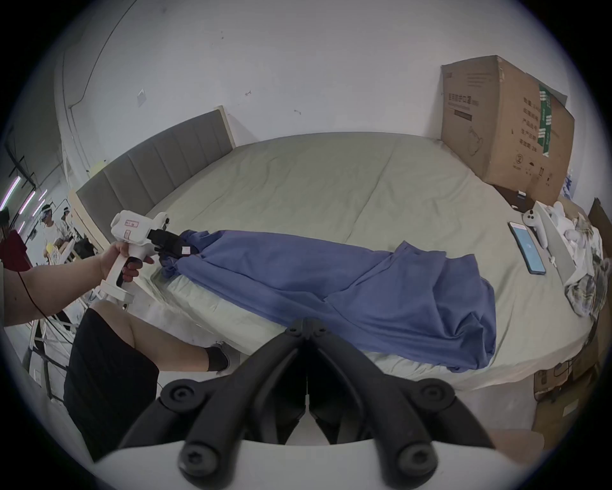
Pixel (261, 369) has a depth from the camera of 6.0 centimetres.
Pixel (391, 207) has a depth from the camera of 37.9 centimetres.
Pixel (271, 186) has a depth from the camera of 54.3 centimetres.
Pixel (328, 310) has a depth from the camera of 22.6 centimetres.
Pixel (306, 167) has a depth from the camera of 60.8 centimetres.
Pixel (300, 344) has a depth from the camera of 8.2 centimetres.
